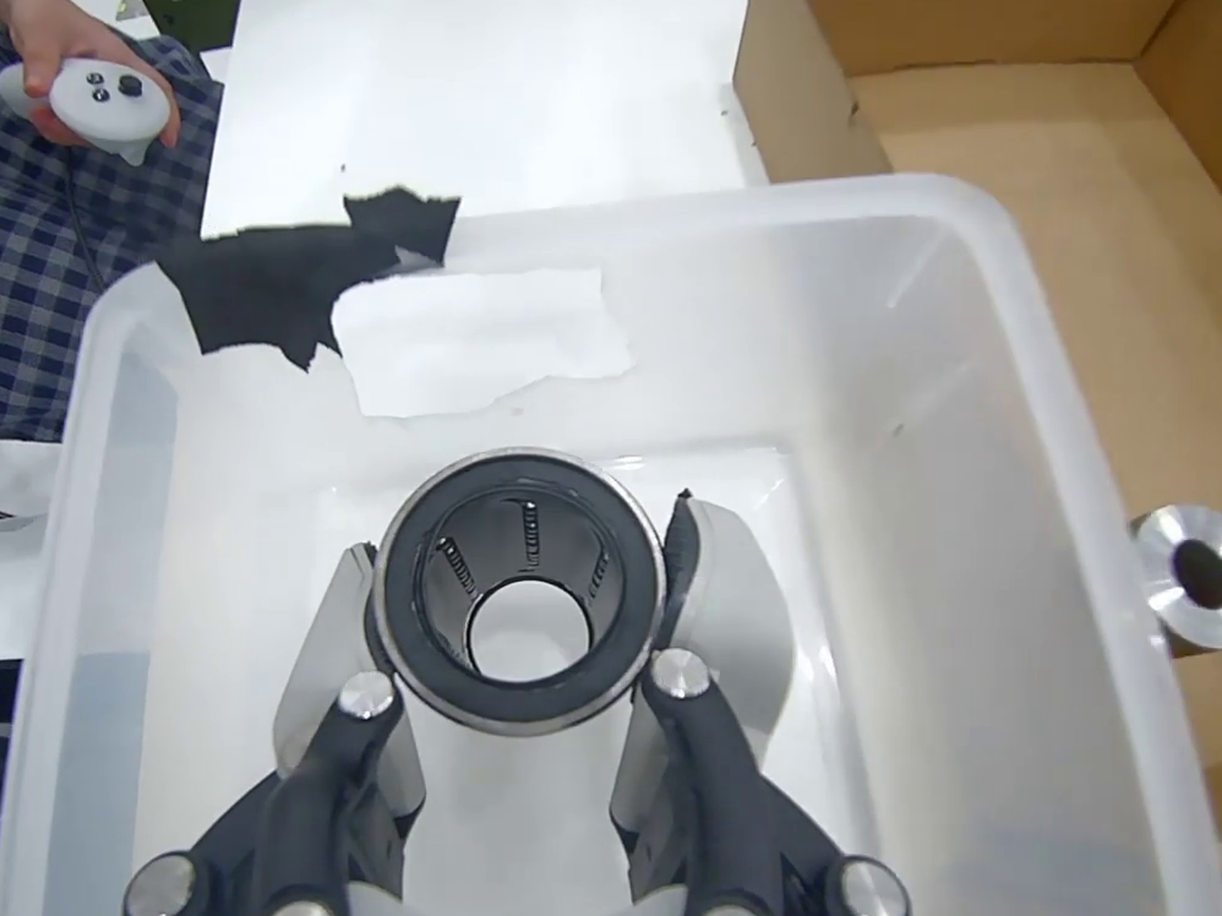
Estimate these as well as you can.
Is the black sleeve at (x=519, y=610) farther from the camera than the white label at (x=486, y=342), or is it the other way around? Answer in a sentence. Between the white label at (x=486, y=342) and the black sleeve at (x=519, y=610), the one that lies farther from the camera is the black sleeve.
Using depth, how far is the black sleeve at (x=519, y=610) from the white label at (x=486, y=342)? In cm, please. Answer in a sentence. A straight line from the black sleeve at (x=519, y=610) to the white label at (x=486, y=342) would be 8.8 cm long.
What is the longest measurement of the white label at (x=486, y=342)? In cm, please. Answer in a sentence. The estimate for the length of the white label at (x=486, y=342) is 6.7 cm.
